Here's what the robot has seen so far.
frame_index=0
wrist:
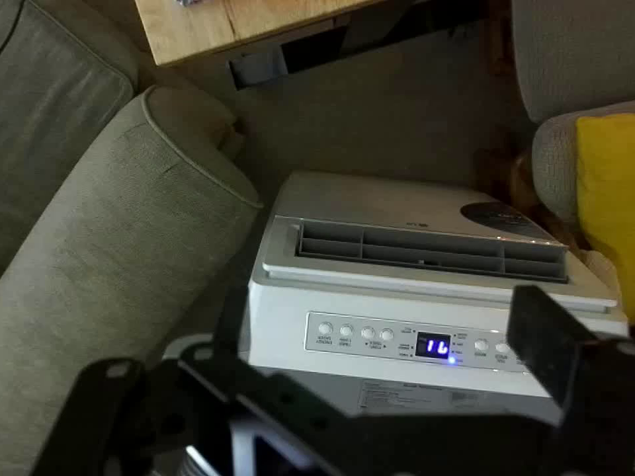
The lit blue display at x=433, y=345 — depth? 0.587 m.
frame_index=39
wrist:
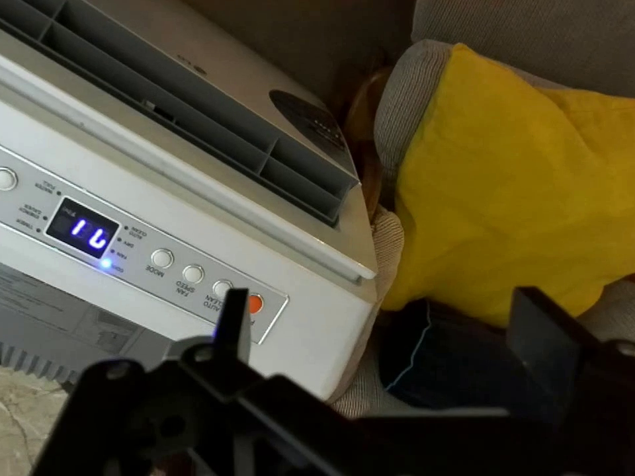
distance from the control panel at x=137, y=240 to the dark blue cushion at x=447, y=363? 0.542 m.
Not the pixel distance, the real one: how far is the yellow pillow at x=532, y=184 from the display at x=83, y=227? 0.535 m.
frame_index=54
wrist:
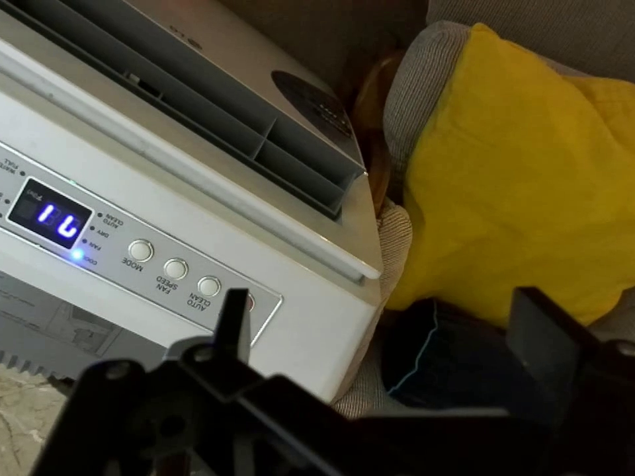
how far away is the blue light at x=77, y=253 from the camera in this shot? 0.300 m.
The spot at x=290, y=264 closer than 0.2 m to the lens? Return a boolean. False
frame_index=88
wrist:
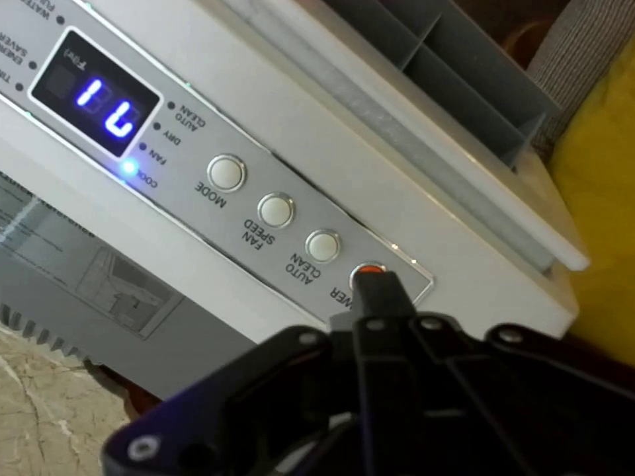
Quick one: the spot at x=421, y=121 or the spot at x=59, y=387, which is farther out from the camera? The spot at x=59, y=387.
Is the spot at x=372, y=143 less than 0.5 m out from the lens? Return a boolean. True
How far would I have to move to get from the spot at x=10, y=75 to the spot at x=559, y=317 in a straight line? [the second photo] 0.330 m.
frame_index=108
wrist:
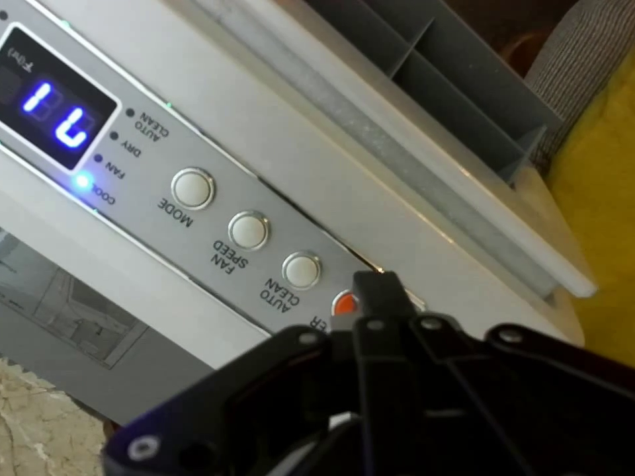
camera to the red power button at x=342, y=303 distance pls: 0.191 m.
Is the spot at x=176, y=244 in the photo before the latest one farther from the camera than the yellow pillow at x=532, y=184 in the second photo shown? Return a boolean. False
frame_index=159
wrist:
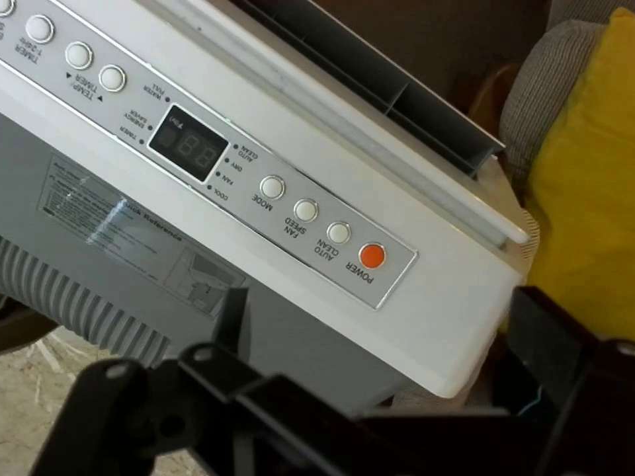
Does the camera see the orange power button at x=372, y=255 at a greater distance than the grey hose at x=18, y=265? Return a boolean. False
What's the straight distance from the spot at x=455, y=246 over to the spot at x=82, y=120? 0.244 m.
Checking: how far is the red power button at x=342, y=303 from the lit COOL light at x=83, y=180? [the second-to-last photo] 0.106 m.
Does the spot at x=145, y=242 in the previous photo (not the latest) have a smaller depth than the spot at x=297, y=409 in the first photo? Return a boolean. False
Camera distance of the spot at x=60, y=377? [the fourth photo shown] 0.586 m.
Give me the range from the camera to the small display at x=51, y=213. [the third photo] 0.289 m.
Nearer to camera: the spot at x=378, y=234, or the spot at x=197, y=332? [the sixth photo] The spot at x=378, y=234.
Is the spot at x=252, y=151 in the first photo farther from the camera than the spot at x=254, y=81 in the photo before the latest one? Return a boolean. True
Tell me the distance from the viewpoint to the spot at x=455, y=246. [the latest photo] 0.318 m.
